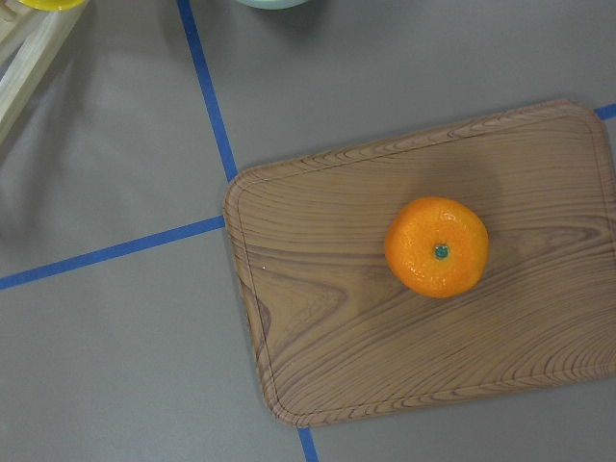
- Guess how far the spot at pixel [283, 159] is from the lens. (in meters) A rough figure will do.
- 0.37 m
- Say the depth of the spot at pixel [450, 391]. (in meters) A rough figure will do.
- 0.36 m
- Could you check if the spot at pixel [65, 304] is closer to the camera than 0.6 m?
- yes
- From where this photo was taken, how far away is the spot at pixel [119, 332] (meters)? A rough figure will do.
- 0.39 m
